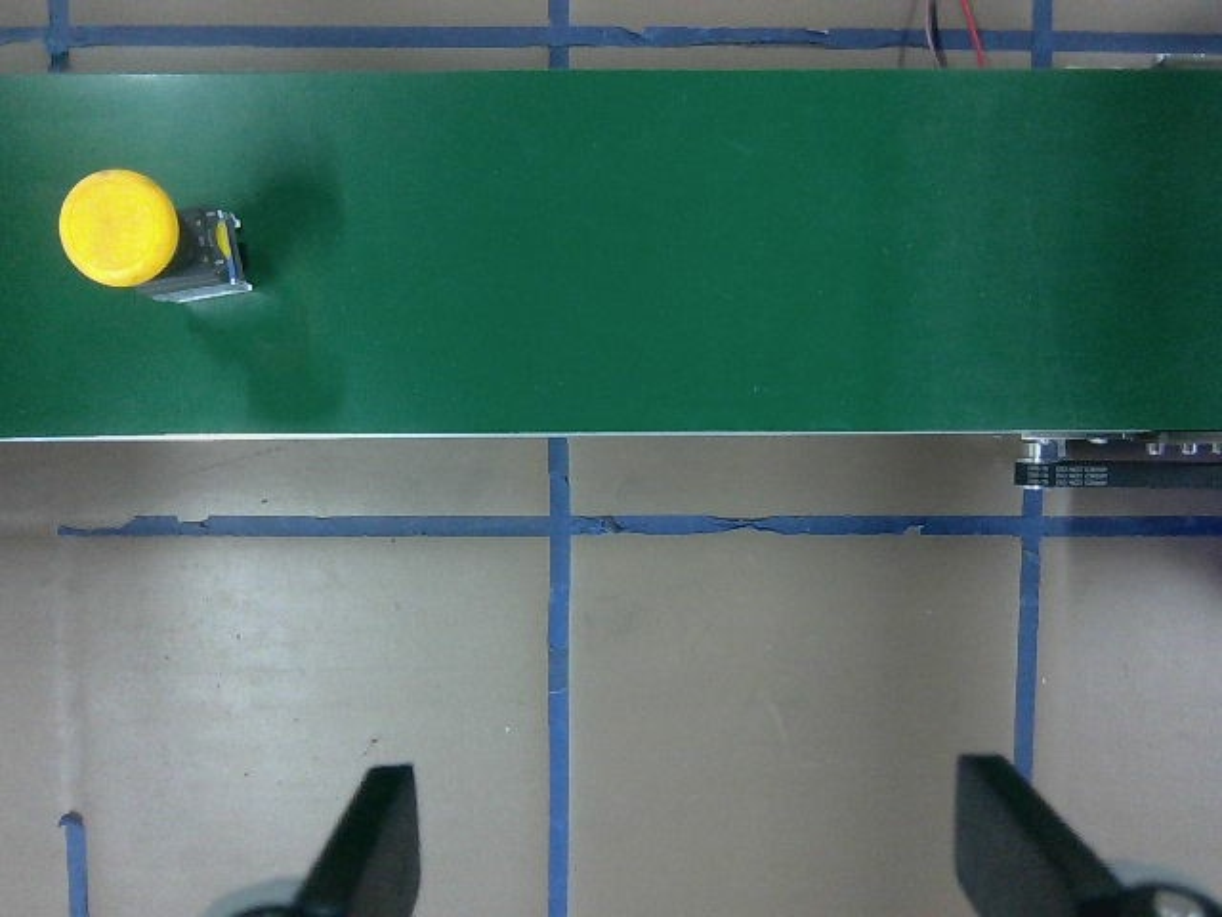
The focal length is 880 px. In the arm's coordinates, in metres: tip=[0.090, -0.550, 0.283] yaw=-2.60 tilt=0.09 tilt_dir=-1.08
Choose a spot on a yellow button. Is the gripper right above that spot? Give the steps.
Yellow button: at (117, 218)
Spot straight below the gripper: (639, 574)
Offset right in the picture ≈ -0.187 m
Offset up in the picture ≈ 0.147 m
Picture right, in the arm's axes = (cos(yaw), sin(yaw)) = (cos(-2.60), sin(-2.60)) = (-0.857, -0.516)
Picture up, in the arm's axes = (-sin(yaw), cos(yaw)) = (0.516, -0.857)
Move = offset right × picture right + offset up × picture up = -0.187 × (-0.857, -0.516) + 0.147 × (0.516, -0.857) = (0.236, -0.029) m
Goal = tip + move = (0.090, -0.550) + (0.236, -0.029) = (0.326, -0.579) m
Length of the move = √(0.236² + (-0.029)²) = 0.238 m
Lined up (within 0.02 m)? 0.238 ≥ 0.02, so no
